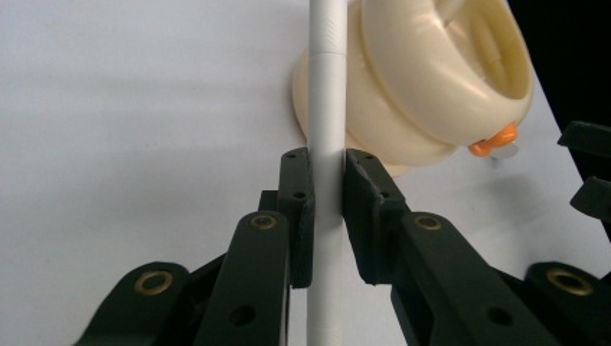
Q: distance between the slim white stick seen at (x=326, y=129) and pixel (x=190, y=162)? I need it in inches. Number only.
3
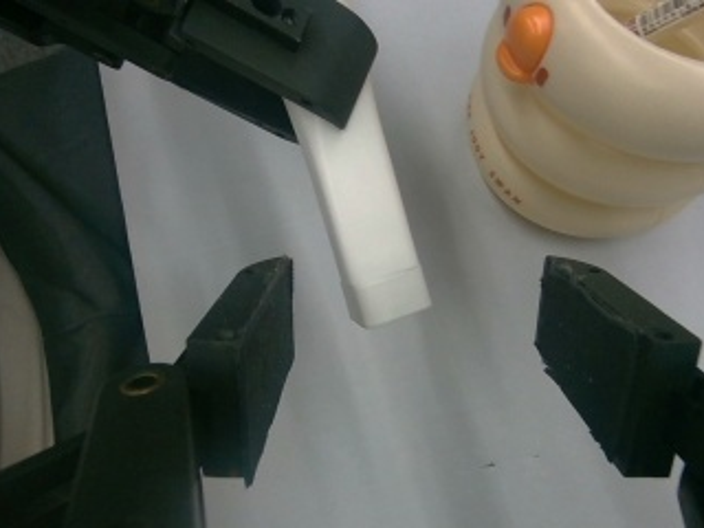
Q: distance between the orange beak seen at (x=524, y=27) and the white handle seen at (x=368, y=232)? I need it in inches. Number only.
3
